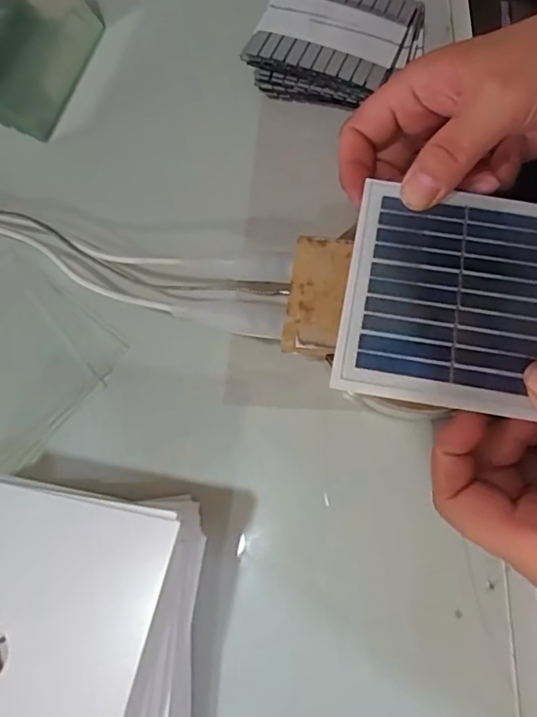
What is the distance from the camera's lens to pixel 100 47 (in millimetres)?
333

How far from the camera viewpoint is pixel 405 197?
0.775 ft

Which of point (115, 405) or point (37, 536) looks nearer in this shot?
point (37, 536)

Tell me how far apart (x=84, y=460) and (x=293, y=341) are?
0.393 ft

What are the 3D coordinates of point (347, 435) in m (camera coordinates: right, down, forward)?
(0.038, 0.033, 0.274)

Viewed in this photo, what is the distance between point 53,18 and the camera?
0.428 m

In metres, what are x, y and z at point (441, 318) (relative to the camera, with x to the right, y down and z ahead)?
(0.073, -0.018, 0.230)

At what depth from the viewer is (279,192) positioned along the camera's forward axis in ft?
1.009

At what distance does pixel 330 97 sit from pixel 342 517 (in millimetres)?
221

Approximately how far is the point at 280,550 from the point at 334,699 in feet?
0.190

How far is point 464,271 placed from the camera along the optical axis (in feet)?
0.758

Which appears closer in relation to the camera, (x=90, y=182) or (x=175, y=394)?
(x=175, y=394)

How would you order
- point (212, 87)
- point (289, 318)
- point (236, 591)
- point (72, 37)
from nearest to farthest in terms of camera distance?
point (289, 318), point (236, 591), point (212, 87), point (72, 37)

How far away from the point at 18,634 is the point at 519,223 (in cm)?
23.8

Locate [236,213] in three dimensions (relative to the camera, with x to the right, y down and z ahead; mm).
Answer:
(-17, -82, 307)

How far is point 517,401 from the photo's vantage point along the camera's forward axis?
0.219 metres

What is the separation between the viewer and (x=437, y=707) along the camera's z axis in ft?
0.829

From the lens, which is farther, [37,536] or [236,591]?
[236,591]

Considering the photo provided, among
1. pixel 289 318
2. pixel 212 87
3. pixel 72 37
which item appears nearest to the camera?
pixel 289 318

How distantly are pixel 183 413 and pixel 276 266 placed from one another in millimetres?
87

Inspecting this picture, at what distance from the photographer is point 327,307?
23.9 cm

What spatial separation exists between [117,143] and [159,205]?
0.174 ft

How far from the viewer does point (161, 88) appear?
338 mm
